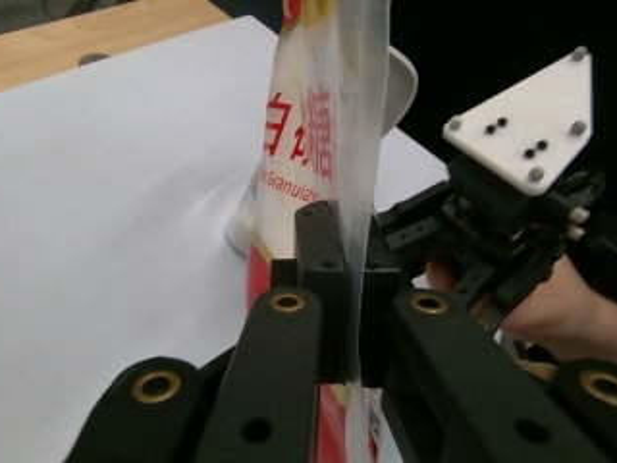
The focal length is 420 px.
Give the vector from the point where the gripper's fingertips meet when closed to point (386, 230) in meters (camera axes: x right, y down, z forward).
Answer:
(0.041, -0.003, 0.136)

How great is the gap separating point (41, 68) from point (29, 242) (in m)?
0.225

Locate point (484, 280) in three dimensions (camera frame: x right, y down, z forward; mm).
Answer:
(87, 24, 210)

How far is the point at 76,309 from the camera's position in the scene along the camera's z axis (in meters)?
0.278

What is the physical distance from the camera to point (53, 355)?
10.08 inches

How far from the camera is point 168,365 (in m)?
0.062

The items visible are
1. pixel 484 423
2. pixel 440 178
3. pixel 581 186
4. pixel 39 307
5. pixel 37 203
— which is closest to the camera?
pixel 484 423

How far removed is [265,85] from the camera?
51.9 cm

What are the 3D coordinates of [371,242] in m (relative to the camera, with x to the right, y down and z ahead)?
(0.014, 0.002, 0.093)

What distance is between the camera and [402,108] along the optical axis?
1.043 ft

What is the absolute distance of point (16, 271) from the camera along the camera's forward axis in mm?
275

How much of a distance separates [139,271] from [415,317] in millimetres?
284

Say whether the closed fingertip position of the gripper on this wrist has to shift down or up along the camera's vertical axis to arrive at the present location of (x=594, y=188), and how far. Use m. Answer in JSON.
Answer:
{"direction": "up", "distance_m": 0.021}

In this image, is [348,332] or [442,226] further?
[442,226]

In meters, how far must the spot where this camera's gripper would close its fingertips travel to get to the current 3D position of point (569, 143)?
0.131

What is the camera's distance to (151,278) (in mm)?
315

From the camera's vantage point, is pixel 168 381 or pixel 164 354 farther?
pixel 164 354

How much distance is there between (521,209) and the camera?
0.609ft

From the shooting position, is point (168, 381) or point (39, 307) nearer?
point (168, 381)

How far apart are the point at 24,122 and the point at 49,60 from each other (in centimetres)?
11.8

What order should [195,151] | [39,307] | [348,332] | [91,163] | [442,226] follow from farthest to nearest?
[195,151] → [91,163] → [39,307] → [442,226] → [348,332]

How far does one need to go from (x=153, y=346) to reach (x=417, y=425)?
25.4cm

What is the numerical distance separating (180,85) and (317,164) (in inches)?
14.84

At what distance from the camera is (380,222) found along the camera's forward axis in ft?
0.819

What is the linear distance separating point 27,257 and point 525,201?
30.8 cm

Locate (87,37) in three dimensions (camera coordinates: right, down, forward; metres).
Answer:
(-0.253, -0.222, 0.465)

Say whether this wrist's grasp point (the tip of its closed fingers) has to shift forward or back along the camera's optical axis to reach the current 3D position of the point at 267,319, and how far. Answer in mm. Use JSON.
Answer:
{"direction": "back", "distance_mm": 41}
